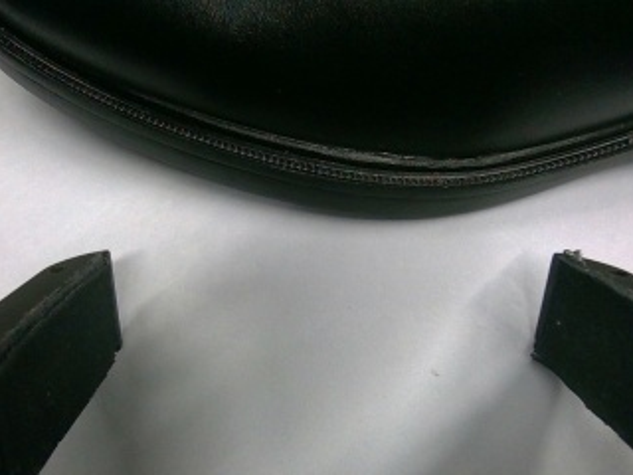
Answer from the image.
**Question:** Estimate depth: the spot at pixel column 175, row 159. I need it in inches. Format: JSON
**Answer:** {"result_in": 4.3}

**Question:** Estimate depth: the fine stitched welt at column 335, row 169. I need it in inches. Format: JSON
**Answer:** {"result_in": 3.9}

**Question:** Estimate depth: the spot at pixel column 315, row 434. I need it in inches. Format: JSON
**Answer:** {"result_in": 3.8}

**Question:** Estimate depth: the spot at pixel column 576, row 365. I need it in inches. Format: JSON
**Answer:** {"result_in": 3.3}

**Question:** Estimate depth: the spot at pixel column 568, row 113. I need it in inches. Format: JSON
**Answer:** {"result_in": 4.1}

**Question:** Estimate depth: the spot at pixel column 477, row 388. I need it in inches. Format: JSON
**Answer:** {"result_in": 4.1}

